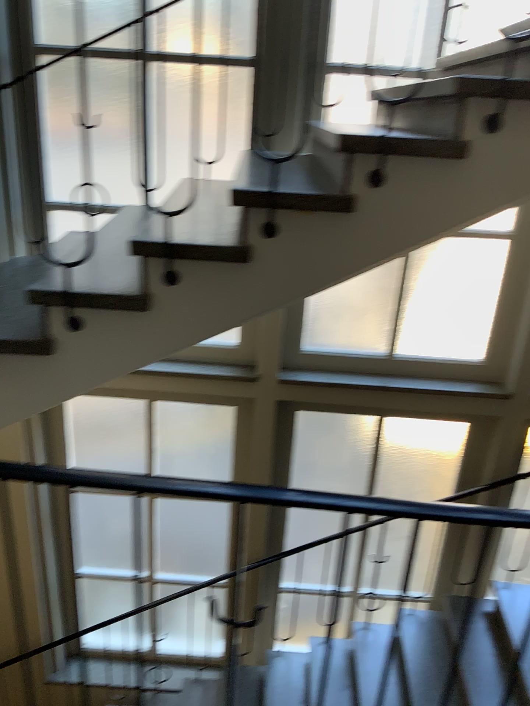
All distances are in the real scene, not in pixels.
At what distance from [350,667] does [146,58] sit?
4.00 m

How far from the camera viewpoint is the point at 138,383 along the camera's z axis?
400cm

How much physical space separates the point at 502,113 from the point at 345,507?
1147mm

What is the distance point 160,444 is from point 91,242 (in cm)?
259

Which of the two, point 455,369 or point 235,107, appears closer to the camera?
point 235,107

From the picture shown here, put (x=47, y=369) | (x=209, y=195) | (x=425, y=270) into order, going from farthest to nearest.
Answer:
(x=425, y=270) → (x=209, y=195) → (x=47, y=369)

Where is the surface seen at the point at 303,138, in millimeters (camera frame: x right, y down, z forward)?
(226, -1183, 3348)

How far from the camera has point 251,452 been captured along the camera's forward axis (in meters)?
4.24

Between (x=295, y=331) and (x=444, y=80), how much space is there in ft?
7.77

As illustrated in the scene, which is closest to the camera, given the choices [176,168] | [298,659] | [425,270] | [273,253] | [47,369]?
[273,253]

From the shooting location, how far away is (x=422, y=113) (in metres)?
1.86

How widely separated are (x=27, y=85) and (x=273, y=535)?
3.54 m

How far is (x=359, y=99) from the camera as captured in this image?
3.26 m

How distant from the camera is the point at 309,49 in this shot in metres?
3.19

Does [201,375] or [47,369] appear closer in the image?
[47,369]

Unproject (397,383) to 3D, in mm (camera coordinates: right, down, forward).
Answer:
(893, 255, 3928)

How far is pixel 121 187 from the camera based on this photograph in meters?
3.18

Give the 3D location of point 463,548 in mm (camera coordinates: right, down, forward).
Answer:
(1525, 1556, 4484)

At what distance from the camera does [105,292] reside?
5.87 ft

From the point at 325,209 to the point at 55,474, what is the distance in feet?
3.35

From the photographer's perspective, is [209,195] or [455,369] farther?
[455,369]

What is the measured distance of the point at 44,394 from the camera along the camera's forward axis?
1.91 m

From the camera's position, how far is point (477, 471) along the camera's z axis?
433 cm
